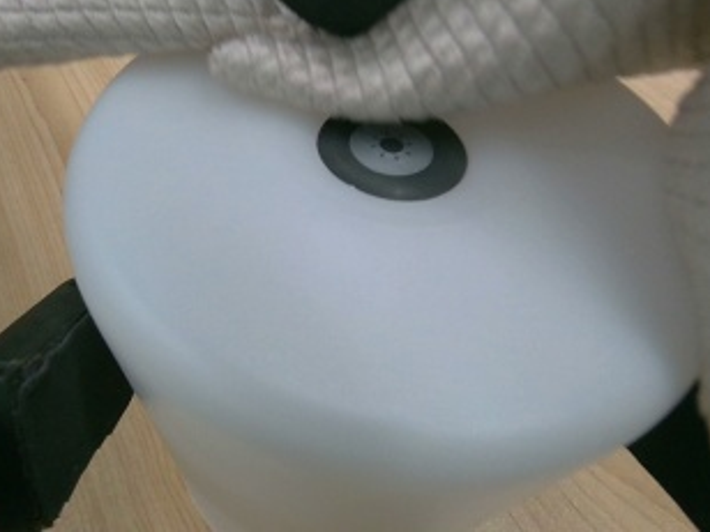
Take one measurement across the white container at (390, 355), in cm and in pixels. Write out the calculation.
Actual span ≈ 7.0 cm
Edge pixels: (84, 294), (688, 294)
Span in the image = 688 - 84 = 604 px
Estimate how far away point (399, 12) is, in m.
0.061
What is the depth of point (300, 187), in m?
0.062
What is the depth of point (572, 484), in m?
0.152
